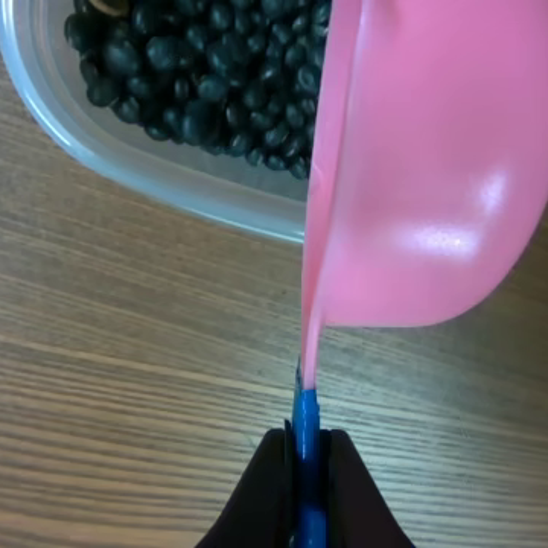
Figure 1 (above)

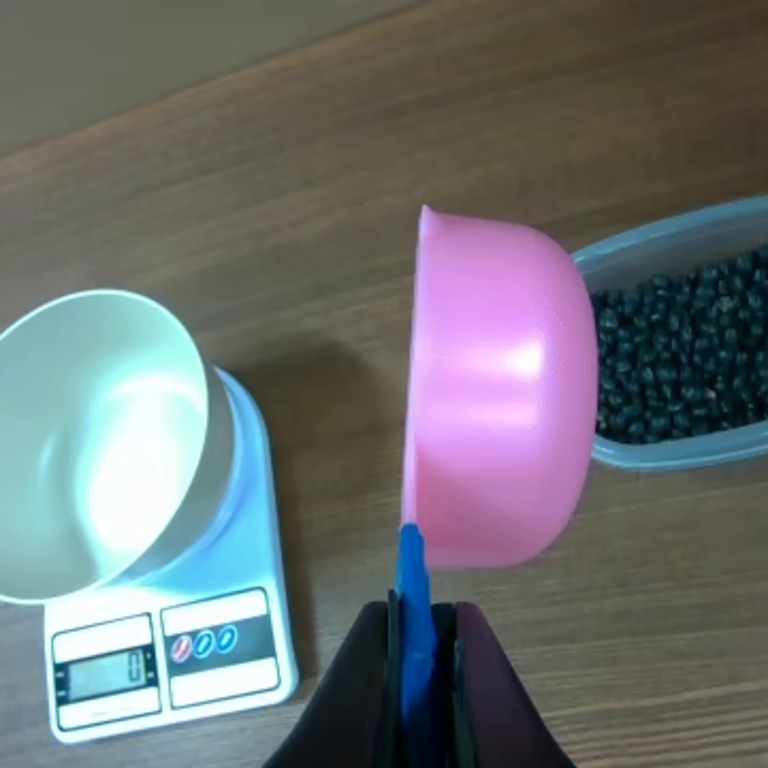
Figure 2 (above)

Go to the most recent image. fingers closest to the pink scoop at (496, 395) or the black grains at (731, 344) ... The pink scoop.
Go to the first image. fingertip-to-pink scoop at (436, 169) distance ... 58 mm.
